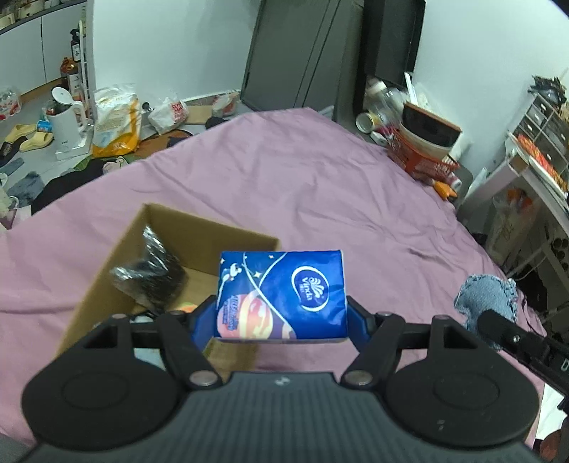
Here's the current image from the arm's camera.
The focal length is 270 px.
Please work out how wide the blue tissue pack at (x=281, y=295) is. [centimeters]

about 4.5 centimeters

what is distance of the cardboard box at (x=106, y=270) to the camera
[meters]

about 0.204 meters

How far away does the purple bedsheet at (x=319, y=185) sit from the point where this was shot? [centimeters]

about 47.0 centimeters

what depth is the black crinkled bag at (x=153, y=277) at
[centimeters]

about 24.2 centimeters

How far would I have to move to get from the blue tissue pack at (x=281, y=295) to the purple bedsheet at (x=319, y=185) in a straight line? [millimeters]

about 371 millimeters

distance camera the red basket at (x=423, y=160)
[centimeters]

about 54.8 centimeters

